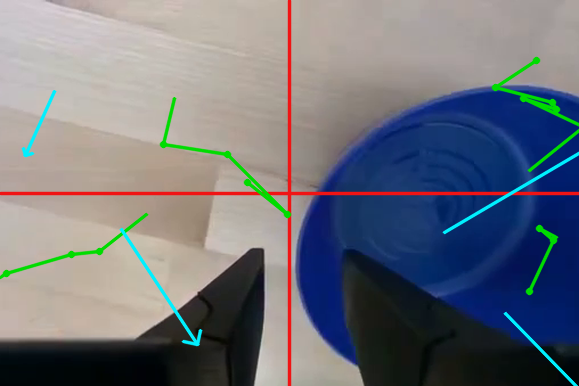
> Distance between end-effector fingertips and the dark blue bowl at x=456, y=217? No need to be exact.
~9 cm.
